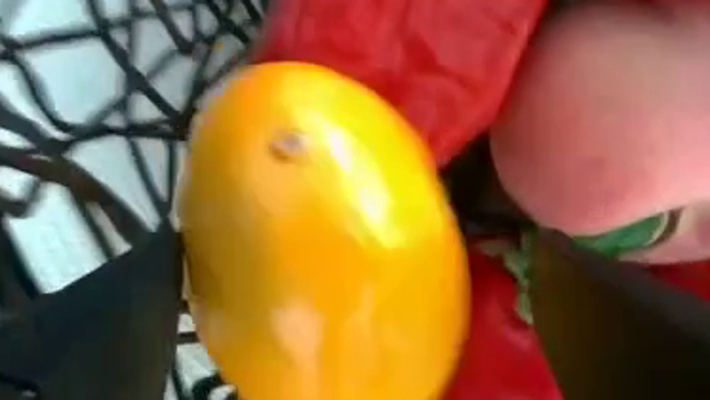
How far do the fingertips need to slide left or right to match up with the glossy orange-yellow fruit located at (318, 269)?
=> The arm's lateral step to align the jaws with the glossy orange-yellow fruit located at (318, 269) is 1 centimetre to the left.
